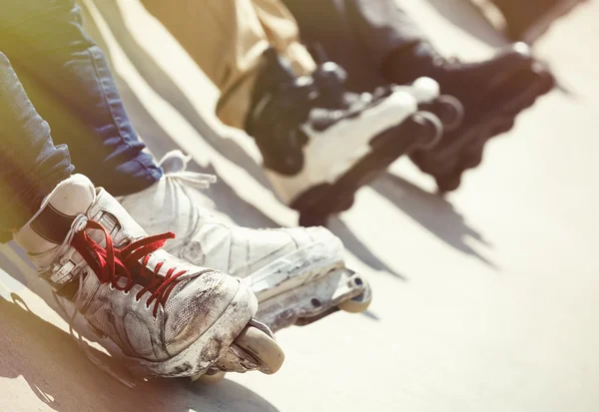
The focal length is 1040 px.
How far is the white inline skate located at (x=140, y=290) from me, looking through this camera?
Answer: 1.095 metres.
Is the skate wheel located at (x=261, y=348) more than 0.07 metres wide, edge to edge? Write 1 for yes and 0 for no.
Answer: 0
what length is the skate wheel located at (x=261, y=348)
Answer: 0.053 metres.
